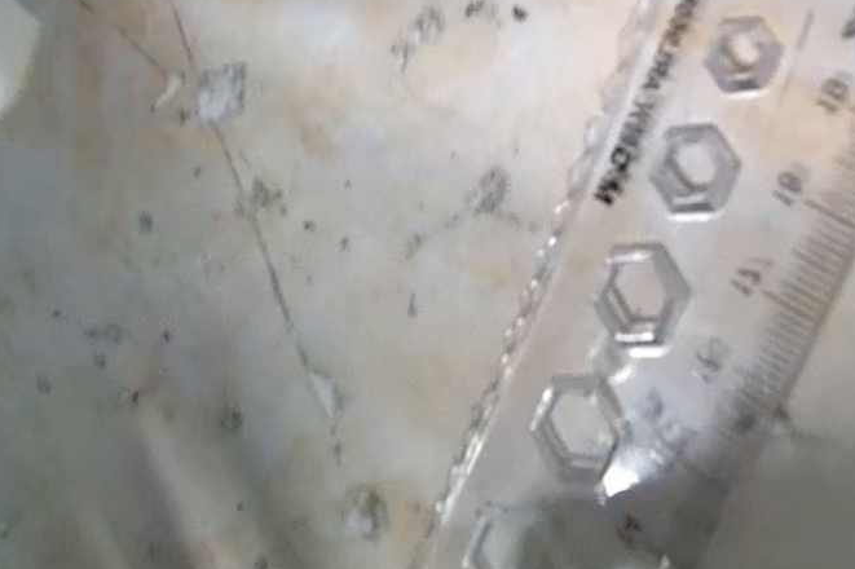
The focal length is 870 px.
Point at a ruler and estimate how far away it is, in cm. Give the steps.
Pixel: (783, 42)
Edge pixels: (492, 383), (732, 483)
Span in the image = √((732 − 492)² + (483 − 383)²) = 260 px
Physical span ≈ 3.0 cm
Depth = focal length × physical span ÷ span in the image = 870 × 3.0 ÷ 260 = 10.0 cm
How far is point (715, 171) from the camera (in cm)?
9.6
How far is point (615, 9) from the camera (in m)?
0.101
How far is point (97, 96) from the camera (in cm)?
13.4
